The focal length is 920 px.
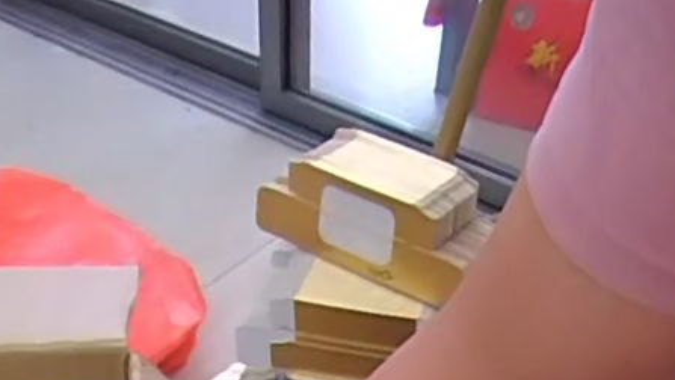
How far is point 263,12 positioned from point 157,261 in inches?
18.73

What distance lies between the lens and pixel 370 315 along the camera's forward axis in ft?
2.355

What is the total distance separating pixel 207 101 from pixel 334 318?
1072 millimetres

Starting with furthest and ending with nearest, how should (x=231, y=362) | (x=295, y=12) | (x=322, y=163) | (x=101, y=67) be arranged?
(x=101, y=67)
(x=295, y=12)
(x=231, y=362)
(x=322, y=163)

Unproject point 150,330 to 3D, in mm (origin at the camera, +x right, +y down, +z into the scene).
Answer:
(-213, 161, 1050)

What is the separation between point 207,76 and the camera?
178.3 cm

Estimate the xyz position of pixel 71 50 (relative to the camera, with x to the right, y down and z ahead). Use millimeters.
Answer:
(-534, -280, 1872)

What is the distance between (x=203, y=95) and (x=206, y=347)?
778 mm

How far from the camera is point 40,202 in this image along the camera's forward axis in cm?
102.7

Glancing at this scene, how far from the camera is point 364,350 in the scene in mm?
736

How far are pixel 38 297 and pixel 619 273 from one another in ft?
2.387

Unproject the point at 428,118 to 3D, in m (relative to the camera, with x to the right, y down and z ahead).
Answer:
(0.172, -0.136, 1.732)

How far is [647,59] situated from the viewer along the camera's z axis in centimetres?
23.9

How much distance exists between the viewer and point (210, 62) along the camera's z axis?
1.791 m

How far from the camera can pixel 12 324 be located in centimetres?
88.0

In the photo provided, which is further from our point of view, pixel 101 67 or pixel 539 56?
pixel 101 67

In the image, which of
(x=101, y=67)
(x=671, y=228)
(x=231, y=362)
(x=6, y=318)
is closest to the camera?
(x=671, y=228)

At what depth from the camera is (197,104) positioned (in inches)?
67.38

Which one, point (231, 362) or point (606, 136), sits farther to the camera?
point (231, 362)

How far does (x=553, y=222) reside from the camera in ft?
0.860

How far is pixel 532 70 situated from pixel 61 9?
3.536ft

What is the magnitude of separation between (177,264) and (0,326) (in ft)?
1.004
